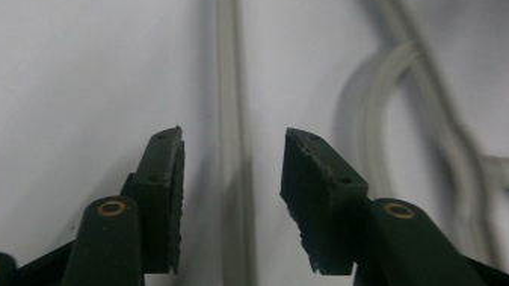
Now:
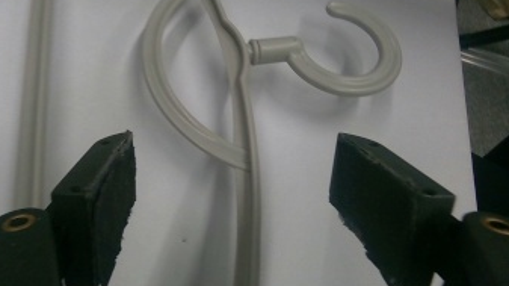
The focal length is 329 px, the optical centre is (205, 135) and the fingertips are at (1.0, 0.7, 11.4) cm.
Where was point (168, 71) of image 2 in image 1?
[385, 146]
